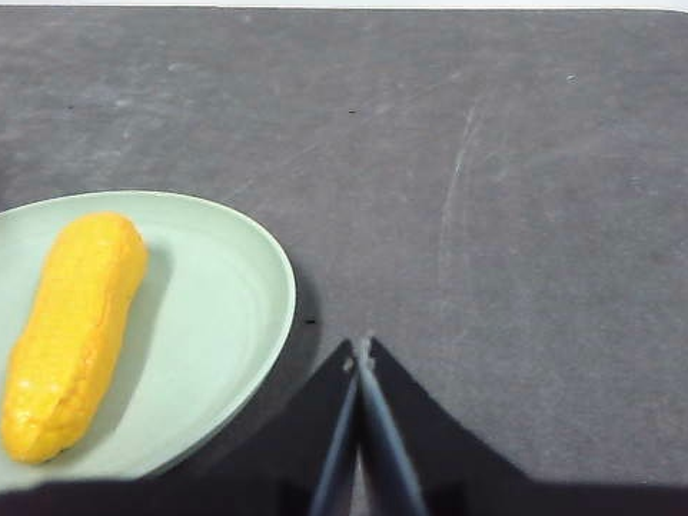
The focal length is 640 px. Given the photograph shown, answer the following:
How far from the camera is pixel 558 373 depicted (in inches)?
11.10

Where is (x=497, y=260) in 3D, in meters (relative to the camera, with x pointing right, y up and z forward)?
(0.083, -0.002, 0.346)

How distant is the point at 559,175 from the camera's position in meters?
0.417

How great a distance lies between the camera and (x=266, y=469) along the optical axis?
0.082 m

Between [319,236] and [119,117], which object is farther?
[119,117]

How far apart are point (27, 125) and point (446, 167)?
0.320 m

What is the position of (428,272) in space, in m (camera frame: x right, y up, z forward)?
(0.045, -0.008, 0.341)

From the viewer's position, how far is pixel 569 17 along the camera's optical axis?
69.3cm

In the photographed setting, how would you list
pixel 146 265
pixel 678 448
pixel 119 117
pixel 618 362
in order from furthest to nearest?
pixel 119 117 → pixel 146 265 → pixel 618 362 → pixel 678 448

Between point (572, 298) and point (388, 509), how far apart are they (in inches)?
9.79

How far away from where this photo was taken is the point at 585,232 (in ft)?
1.200

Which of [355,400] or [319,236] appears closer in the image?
[355,400]

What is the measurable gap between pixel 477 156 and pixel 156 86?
287mm

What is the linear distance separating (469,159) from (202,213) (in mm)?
190

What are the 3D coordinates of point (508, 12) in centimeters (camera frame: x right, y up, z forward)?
(18.5, 27.7, 71.2)

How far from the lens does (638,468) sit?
24.4 centimetres

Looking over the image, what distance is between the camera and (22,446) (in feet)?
0.764

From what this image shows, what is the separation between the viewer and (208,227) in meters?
0.348

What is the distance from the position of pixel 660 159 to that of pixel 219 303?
31.0cm

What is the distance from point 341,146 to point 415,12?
0.344m

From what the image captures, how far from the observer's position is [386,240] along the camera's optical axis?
1.193 ft

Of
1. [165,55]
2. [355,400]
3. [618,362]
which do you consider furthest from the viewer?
[165,55]

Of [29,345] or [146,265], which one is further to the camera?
[146,265]
